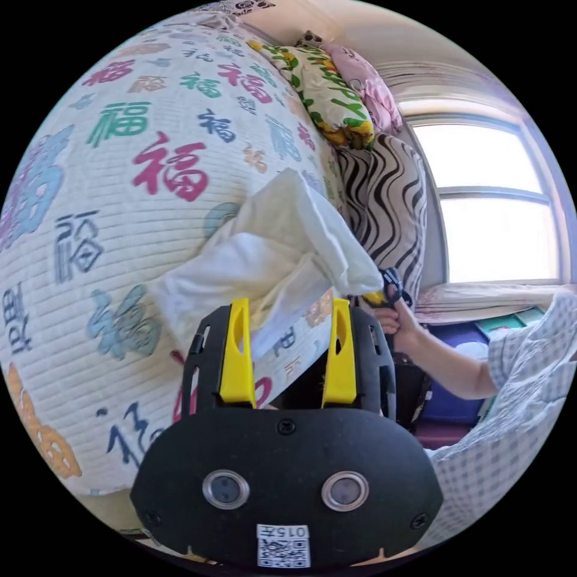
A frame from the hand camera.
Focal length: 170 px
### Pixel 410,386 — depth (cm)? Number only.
52

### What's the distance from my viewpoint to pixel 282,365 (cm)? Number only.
33

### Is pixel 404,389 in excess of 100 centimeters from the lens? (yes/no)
no

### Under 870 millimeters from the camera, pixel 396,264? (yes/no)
yes

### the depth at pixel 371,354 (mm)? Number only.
76

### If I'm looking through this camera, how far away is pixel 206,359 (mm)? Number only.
73

